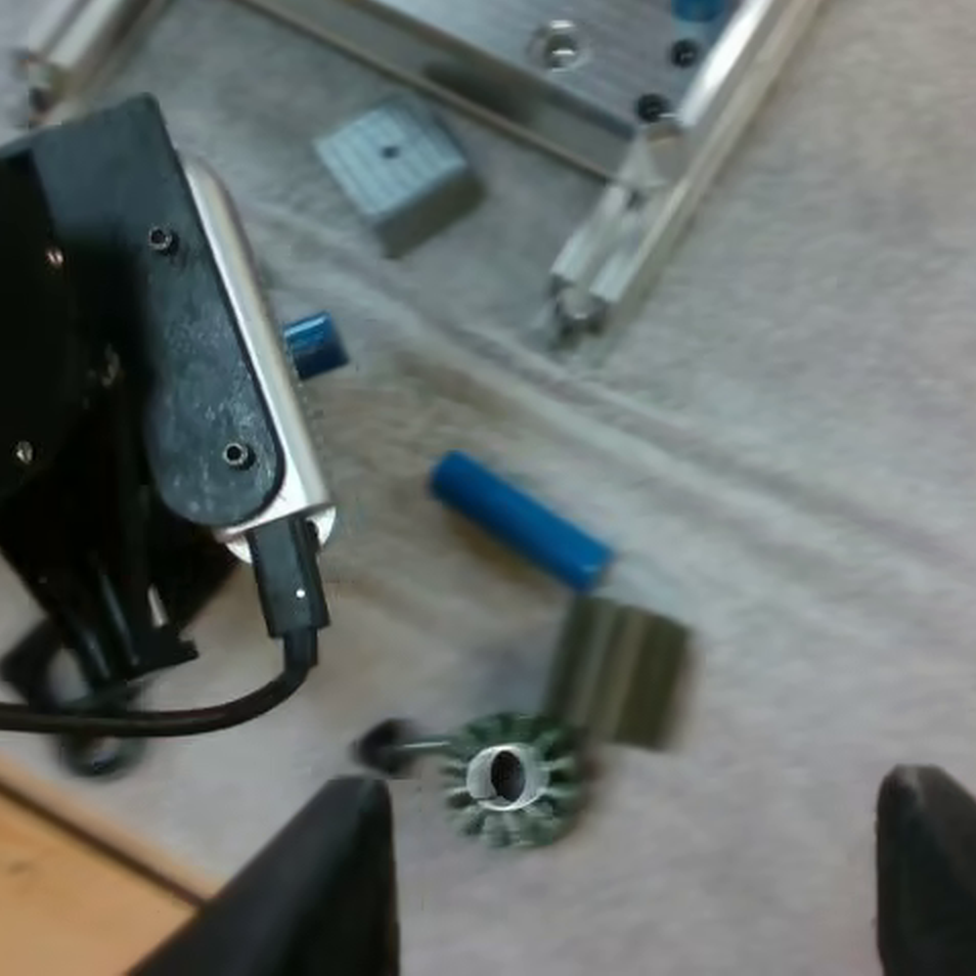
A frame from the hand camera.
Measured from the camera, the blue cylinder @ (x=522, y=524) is 16.2 in away.
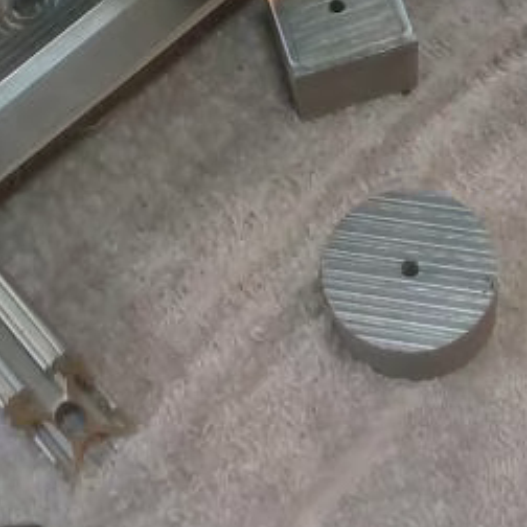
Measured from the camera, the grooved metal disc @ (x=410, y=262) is 14.1 in away.
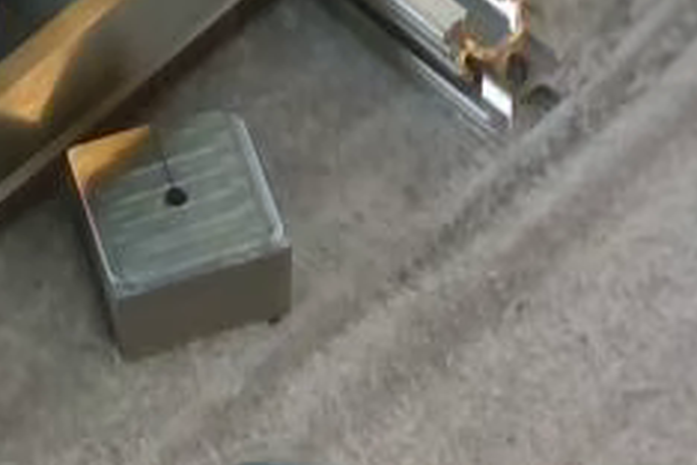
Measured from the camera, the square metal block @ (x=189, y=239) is 15.2 in away.
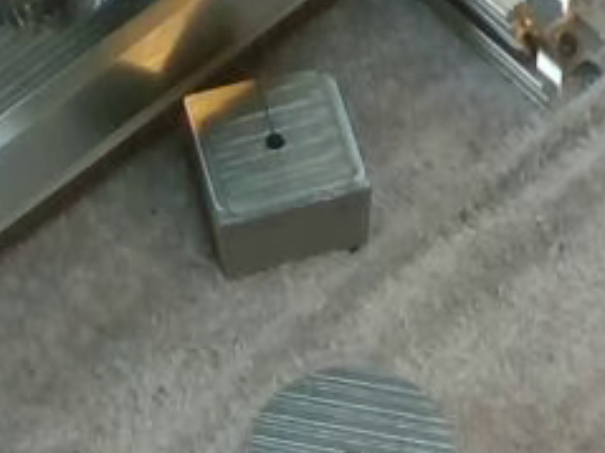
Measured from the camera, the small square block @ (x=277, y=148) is 15.4 in away.
